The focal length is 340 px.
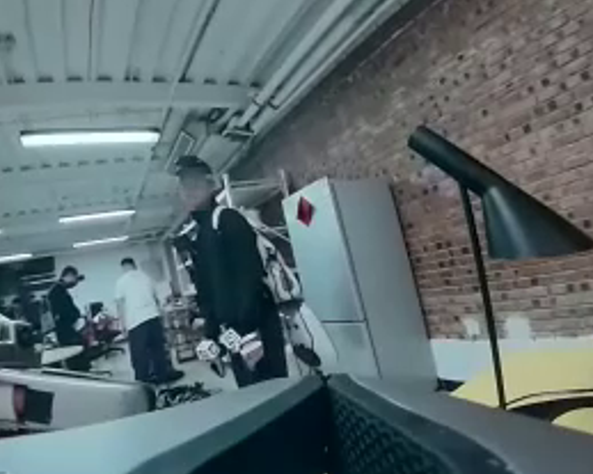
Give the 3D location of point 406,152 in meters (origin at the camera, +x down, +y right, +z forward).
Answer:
(-0.562, 0.730, 2.178)

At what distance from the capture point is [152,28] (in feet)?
7.308

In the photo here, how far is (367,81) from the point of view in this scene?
2.362m

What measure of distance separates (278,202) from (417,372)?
2.176 metres

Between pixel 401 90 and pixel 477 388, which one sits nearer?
pixel 477 388

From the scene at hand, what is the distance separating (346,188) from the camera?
206.9 centimetres

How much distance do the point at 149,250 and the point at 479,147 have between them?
4932mm

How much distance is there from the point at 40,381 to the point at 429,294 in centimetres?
229.5

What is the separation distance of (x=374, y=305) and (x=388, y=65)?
1.621 metres

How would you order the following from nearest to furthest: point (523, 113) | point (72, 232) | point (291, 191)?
point (523, 113)
point (291, 191)
point (72, 232)

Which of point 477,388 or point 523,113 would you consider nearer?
point 477,388

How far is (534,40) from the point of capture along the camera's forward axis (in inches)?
52.25

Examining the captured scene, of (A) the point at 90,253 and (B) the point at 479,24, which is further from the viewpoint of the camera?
(A) the point at 90,253

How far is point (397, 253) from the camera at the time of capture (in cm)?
219.8

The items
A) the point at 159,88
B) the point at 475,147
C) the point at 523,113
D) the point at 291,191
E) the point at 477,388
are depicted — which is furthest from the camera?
the point at 291,191

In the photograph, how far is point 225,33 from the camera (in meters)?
2.485

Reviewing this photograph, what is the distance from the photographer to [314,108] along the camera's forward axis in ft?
9.695

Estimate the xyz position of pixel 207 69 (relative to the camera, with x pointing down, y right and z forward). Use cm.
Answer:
(-151.8, -83.9, 292.3)

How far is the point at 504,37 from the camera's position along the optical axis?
1453 mm

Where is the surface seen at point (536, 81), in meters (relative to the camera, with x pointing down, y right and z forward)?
(-0.761, 1.187, 1.377)

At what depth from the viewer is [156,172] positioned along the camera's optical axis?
181.81 inches

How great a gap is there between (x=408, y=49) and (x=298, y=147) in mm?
1501

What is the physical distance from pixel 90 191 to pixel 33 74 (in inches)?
95.62
